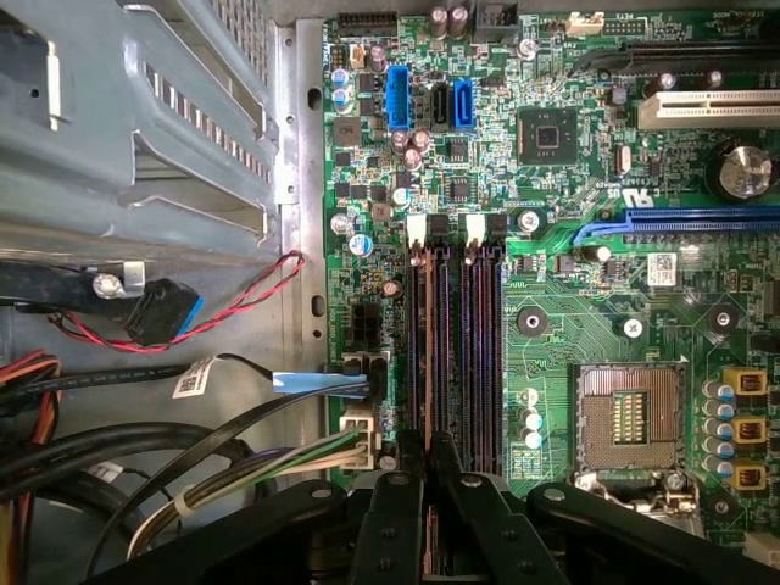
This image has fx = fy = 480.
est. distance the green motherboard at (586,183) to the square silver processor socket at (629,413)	92 mm
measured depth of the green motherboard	187 mm
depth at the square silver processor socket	189 mm
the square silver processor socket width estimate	41 mm
